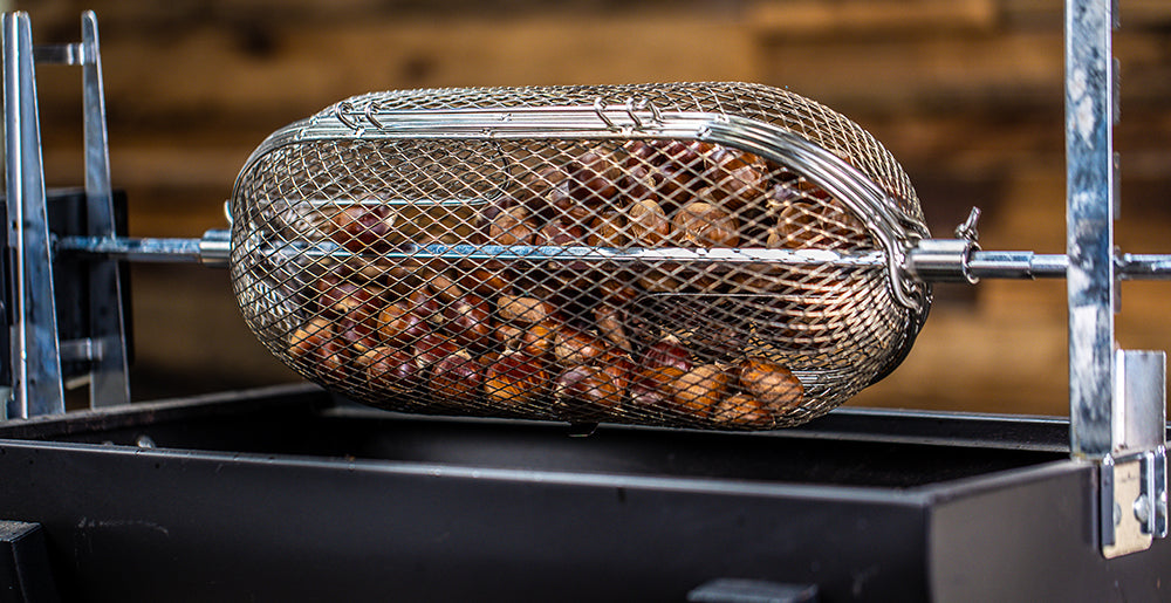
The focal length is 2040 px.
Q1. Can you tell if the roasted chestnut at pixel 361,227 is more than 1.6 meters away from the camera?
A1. No.

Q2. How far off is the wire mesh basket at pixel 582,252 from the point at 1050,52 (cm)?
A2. 72.7

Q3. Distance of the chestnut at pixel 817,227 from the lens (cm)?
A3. 89.4

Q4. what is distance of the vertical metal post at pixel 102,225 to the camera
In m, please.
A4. 1.157

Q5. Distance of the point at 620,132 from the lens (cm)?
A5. 90.4

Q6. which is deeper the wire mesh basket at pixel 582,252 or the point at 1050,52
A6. point at 1050,52

